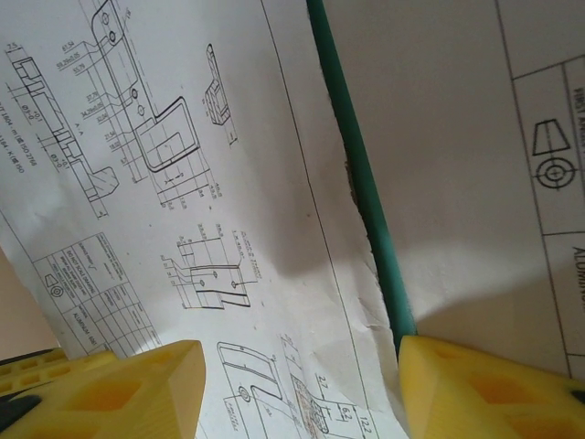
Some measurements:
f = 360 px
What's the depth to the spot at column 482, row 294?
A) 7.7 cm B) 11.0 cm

A

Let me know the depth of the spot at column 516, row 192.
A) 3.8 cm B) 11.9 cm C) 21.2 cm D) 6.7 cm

D

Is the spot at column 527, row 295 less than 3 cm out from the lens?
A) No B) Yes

A

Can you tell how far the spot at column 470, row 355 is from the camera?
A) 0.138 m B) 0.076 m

B

